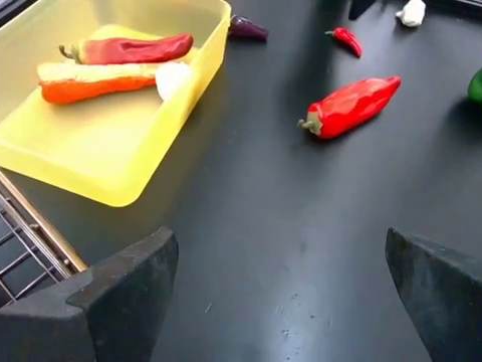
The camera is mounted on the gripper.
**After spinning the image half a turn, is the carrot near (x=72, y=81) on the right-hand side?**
yes

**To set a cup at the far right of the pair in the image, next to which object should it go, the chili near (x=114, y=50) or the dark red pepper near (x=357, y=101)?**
the dark red pepper

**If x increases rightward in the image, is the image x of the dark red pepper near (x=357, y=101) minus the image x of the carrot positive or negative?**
positive

